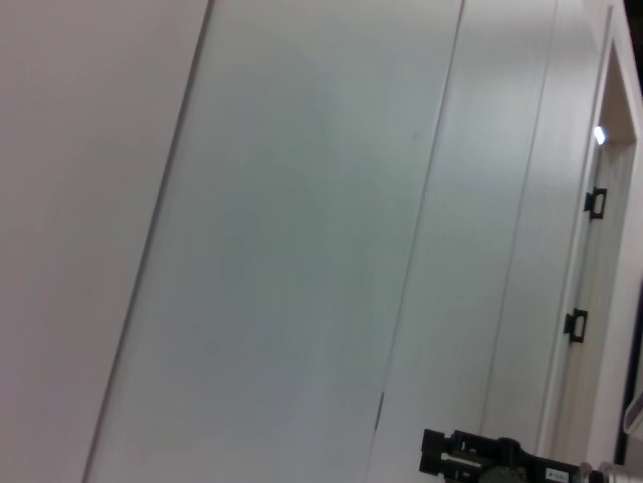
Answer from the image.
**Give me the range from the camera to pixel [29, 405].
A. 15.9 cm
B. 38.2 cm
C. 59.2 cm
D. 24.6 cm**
B. 38.2 cm

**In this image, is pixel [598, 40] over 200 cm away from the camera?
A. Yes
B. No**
B. No

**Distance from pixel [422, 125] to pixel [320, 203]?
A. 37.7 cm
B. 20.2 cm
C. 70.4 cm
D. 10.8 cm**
B. 20.2 cm

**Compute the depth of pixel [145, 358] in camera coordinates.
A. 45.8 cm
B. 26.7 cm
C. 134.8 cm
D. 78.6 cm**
A. 45.8 cm

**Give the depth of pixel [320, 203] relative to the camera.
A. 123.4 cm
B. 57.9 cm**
B. 57.9 cm

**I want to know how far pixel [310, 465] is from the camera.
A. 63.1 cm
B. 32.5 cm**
A. 63.1 cm

